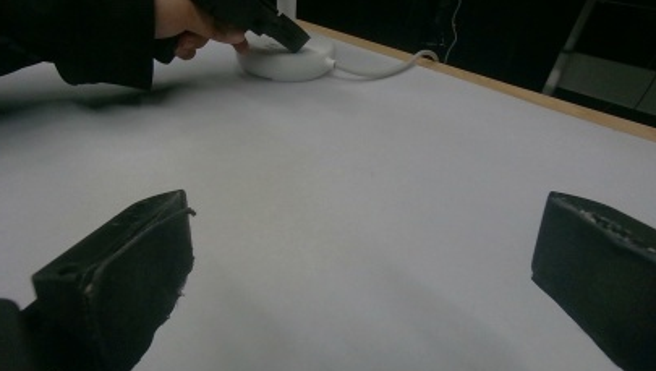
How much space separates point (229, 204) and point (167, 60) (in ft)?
0.64

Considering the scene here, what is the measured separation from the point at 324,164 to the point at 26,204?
0.20 meters

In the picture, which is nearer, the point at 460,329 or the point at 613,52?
the point at 460,329

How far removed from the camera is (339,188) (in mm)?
251

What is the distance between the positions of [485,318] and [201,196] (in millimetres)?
182

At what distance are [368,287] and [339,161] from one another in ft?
0.38

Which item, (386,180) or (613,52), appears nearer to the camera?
(386,180)

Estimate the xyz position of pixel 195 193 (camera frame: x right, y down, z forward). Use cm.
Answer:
(-8.9, 0.5, 23.6)

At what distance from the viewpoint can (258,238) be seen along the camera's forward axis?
0.683ft

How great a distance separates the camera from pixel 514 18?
149.5 cm

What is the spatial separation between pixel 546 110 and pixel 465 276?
276 mm

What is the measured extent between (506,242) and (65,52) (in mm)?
354

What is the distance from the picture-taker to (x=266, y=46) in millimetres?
389

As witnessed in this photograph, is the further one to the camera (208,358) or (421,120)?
(421,120)

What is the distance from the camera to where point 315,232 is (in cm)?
21.5

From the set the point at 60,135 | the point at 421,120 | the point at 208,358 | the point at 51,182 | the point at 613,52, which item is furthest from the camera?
the point at 613,52

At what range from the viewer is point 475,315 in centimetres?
17.8

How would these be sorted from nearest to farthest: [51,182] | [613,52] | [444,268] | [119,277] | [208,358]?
[119,277] → [208,358] → [444,268] → [51,182] → [613,52]

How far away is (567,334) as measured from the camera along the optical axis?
172 millimetres

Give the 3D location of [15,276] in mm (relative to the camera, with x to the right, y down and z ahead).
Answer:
(-159, 46, 177)

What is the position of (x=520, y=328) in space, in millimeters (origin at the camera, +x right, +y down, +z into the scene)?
(95, 70, 174)

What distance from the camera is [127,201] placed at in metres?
0.23

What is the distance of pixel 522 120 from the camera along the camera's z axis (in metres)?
0.36
